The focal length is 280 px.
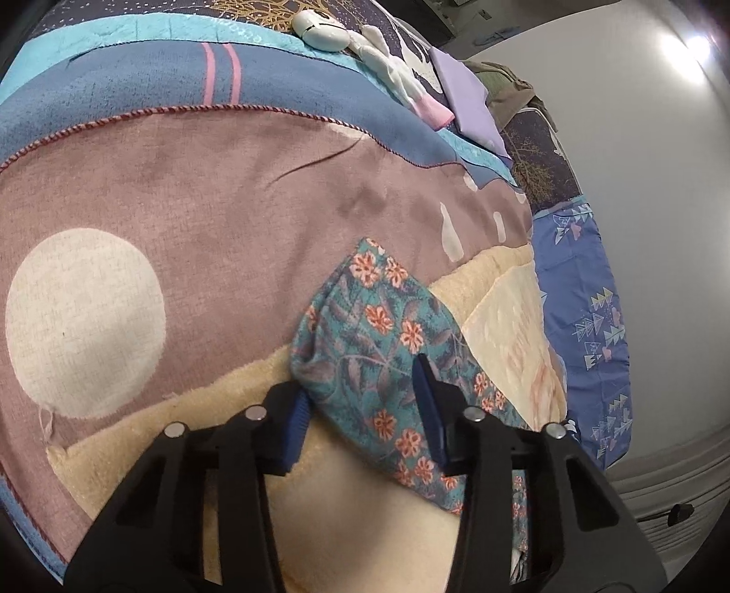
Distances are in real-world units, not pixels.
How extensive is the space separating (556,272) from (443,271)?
40.67 inches

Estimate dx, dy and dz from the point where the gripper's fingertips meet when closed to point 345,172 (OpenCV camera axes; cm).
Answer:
(-1.1, -10.1, 1.9)

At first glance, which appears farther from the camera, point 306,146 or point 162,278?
point 306,146

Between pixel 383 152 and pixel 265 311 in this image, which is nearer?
pixel 265 311

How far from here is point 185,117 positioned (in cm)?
8.2

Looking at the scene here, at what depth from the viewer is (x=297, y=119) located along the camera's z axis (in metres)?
0.12

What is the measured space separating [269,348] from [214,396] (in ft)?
0.10

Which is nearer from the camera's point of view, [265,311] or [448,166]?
[265,311]

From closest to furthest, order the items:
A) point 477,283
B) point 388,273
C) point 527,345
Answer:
point 388,273
point 477,283
point 527,345

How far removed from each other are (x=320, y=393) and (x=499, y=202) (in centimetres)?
56.6

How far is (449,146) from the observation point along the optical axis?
1.007 ft

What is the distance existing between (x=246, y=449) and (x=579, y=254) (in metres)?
1.32

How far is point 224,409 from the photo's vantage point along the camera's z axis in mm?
84

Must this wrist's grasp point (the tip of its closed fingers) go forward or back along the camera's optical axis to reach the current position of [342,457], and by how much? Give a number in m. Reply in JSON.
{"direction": "back", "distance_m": 0.023}

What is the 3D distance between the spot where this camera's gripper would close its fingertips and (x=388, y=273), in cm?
5.5

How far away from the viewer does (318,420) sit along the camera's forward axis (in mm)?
110

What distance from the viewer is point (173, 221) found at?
0.262ft

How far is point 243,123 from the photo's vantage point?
10.3 cm

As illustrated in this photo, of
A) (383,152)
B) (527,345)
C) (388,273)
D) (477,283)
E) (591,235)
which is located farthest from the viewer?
(591,235)

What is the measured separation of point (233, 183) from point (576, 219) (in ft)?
4.28

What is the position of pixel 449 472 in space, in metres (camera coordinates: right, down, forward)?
(0.024, 0.052, 0.063)

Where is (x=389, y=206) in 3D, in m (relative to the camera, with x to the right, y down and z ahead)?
(0.017, -0.055, 0.184)

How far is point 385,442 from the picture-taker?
0.393 feet

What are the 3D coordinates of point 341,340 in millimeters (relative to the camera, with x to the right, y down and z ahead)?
(-11, 24, 126)

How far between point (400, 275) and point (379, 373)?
0.203 feet

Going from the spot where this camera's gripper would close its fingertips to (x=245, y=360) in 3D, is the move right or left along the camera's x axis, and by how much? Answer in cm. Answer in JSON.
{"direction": "left", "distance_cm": 4.5}

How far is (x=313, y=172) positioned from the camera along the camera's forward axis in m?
0.13
